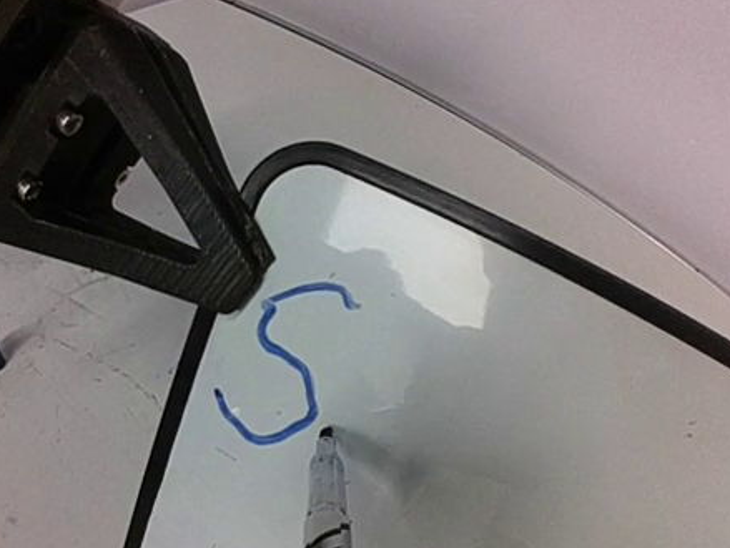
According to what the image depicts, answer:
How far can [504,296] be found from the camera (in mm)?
130

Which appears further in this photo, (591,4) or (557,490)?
(591,4)

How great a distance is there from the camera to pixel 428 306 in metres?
0.135

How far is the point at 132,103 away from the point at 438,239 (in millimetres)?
80

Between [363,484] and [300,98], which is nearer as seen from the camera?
[363,484]

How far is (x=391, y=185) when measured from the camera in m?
0.133

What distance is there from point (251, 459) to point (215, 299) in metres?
0.047

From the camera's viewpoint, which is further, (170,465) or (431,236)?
(170,465)

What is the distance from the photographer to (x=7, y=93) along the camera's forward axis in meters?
0.121

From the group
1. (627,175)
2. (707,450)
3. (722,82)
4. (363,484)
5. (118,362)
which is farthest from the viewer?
(627,175)

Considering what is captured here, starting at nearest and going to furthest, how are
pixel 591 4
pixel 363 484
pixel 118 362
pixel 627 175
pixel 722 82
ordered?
pixel 363 484, pixel 118 362, pixel 722 82, pixel 591 4, pixel 627 175

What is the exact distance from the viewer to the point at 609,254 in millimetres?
454

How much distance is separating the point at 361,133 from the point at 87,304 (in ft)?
0.930

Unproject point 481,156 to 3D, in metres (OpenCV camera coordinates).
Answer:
(0.107, -0.108, 0.514)

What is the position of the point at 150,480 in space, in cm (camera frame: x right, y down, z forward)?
(-6.6, 6.4, 16.1)

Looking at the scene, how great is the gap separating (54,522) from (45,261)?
178 millimetres

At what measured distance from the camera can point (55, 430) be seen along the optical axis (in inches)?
10.33

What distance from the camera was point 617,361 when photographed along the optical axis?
12.4 centimetres

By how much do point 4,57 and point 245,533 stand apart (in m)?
0.146

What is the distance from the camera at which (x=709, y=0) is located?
38.5 centimetres

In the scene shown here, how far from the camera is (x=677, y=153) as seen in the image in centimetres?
47.3

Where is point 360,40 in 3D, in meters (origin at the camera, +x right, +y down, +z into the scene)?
(-0.003, -0.276, 0.641)

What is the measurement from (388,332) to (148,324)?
227 mm
